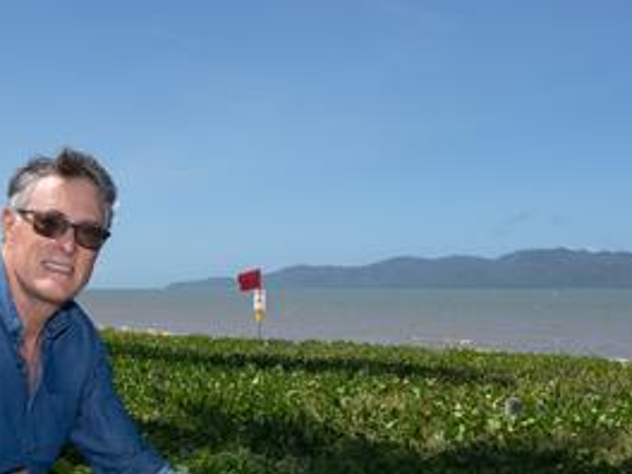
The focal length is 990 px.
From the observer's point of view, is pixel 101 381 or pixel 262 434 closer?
pixel 101 381

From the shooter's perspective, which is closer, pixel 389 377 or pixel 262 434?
pixel 262 434

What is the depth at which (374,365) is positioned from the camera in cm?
1602

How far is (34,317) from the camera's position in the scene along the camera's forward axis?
3145mm

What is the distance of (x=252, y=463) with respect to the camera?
6.56m

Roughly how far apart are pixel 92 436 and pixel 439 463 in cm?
478

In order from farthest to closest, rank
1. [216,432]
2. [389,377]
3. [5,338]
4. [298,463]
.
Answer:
[389,377] → [216,432] → [298,463] → [5,338]

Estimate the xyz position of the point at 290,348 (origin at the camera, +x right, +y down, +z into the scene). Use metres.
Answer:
(-0.52, 2.32, 20.54)

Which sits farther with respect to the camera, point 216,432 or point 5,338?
point 216,432

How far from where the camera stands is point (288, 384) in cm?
1207

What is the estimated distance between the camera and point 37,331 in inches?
126

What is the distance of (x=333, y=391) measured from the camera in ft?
38.4

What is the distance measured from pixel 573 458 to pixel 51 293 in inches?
227

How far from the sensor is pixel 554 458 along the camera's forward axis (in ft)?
25.8

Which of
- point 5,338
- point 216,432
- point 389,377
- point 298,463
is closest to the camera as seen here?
point 5,338

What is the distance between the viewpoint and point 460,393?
38.2ft

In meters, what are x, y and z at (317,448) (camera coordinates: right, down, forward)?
(0.01, 1.77, 8.18)

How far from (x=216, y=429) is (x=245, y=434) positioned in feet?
0.99

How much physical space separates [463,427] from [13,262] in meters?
6.75

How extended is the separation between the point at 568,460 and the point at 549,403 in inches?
125

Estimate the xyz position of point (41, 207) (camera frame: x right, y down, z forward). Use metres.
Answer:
(-0.85, -0.09, 3.08)

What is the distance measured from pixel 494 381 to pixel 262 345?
27.4 ft

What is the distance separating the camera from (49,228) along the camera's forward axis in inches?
122
